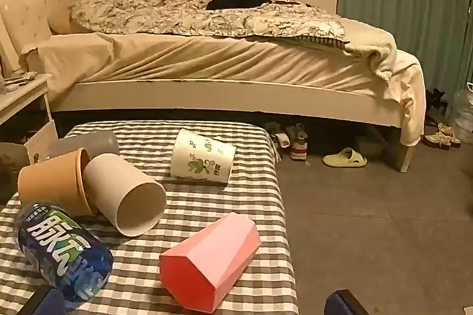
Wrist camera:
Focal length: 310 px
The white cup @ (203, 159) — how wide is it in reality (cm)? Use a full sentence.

Width-wise, the white cup @ (203, 159) comes in at 7.9 cm.

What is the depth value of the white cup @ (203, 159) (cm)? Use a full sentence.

The white cup @ (203, 159) has a depth from the camera of 40.6 cm.

